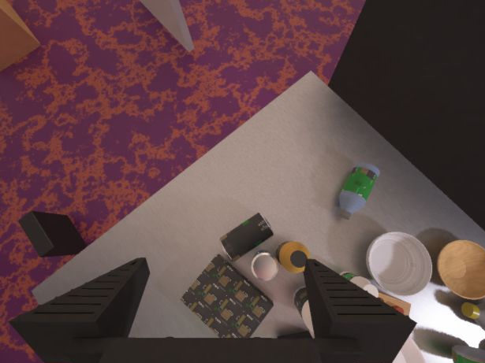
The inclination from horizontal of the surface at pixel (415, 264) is 52°.
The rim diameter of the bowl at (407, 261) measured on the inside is 0.14 m.
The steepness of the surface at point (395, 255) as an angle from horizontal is 0°.
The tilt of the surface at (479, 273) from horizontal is 37°.
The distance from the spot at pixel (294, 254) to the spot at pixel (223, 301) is 0.22 m.
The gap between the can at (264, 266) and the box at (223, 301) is 0.03 m.
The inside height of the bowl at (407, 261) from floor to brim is 0.05 m.
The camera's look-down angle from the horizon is 75°.
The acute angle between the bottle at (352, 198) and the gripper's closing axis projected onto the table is 60°.
